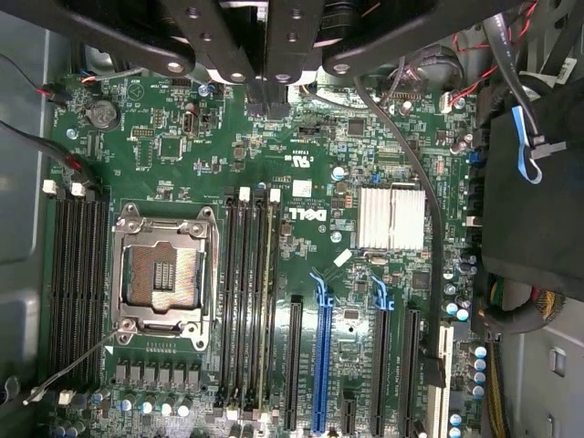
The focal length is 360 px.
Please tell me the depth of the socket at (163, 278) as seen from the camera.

25.6 centimetres or so.

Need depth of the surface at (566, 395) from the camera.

It's 18.5 centimetres away.

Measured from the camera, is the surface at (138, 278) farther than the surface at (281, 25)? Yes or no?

yes

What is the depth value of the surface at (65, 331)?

Somewhere near 25.7 centimetres.

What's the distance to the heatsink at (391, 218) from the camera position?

Estimated at 24.6 centimetres.

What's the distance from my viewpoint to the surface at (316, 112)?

It's roughly 25.5 centimetres from the lens.

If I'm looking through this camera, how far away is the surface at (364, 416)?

Around 25.4 centimetres.

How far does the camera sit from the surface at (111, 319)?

The surface at (111, 319) sits about 25.6 centimetres away.

